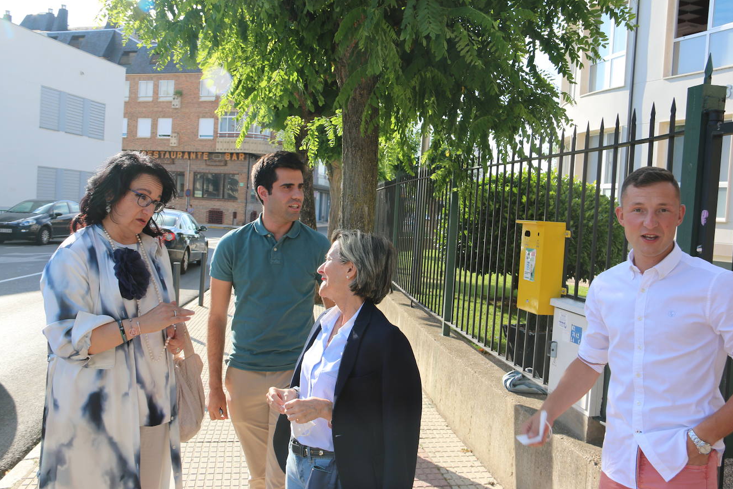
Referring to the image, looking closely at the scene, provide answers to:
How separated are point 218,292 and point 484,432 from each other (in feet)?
7.53

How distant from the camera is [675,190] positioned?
2.03m

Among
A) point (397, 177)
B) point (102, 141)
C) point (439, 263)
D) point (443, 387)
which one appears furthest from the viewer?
point (102, 141)

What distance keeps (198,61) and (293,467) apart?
13.2ft

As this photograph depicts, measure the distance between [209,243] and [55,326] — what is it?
24262mm

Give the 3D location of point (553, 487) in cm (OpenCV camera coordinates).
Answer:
(102, 133, 317)

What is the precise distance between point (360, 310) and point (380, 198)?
8479 millimetres

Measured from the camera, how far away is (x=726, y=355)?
192 centimetres

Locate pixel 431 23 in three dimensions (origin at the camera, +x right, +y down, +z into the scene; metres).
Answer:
(0.37, -1.27, 3.29)

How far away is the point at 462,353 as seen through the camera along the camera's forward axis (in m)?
5.02

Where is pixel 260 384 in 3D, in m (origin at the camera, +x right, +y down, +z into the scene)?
(-0.55, 0.72, 2.98)

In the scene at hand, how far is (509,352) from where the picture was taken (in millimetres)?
4563

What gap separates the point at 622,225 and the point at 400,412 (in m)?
1.06

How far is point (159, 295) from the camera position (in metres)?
2.64

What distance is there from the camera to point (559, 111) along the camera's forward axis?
4186mm

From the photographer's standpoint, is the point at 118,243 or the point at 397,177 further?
the point at 397,177

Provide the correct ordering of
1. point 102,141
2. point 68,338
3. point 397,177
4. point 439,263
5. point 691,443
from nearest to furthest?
point 691,443, point 68,338, point 439,263, point 397,177, point 102,141

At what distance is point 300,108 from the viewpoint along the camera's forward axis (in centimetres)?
915

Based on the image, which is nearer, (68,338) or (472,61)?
(68,338)

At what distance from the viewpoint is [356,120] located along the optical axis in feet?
15.6

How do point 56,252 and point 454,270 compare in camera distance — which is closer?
point 56,252

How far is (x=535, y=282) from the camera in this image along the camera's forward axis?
370 cm

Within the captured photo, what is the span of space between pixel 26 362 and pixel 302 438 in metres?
5.57
